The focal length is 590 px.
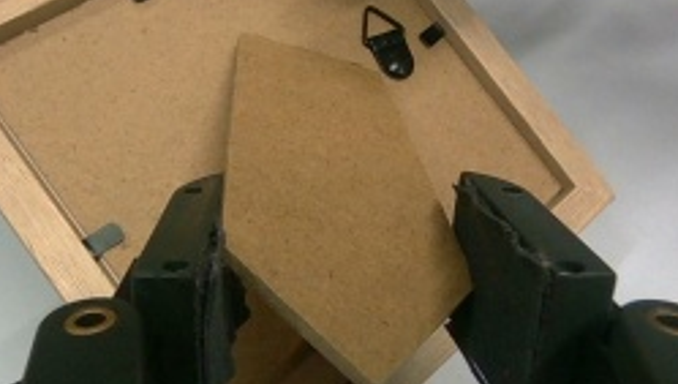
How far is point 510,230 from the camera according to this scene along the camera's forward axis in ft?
0.263

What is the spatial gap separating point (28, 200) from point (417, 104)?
0.292 ft

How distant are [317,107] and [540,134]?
0.216 feet

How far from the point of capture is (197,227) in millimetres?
77

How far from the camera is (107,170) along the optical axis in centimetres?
10.8

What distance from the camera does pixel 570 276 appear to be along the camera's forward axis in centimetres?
7.0

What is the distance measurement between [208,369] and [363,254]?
0.089 ft

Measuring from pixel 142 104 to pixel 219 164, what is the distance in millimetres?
19

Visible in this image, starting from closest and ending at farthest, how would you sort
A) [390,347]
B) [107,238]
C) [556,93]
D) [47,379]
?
[47,379] → [390,347] → [107,238] → [556,93]

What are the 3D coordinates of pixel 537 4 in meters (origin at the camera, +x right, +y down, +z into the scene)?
(0.080, -0.076, 0.247)

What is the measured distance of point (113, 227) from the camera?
0.104 metres

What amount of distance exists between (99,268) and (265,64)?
0.052m

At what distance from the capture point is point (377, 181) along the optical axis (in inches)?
3.89

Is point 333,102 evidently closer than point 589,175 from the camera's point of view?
Yes

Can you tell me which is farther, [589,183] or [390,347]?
[589,183]

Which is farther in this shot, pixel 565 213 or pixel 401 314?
pixel 565 213

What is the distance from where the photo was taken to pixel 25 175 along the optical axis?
0.098 metres

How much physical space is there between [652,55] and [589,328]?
0.614 ft

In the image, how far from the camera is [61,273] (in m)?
0.096

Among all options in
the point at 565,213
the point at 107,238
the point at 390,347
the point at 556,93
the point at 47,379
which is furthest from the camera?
the point at 556,93

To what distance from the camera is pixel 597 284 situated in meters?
0.070

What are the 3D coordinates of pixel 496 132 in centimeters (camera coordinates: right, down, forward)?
(3.9, -1.5, 15.1)

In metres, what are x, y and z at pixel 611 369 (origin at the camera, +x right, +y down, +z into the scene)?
(0.030, 0.020, 0.068)
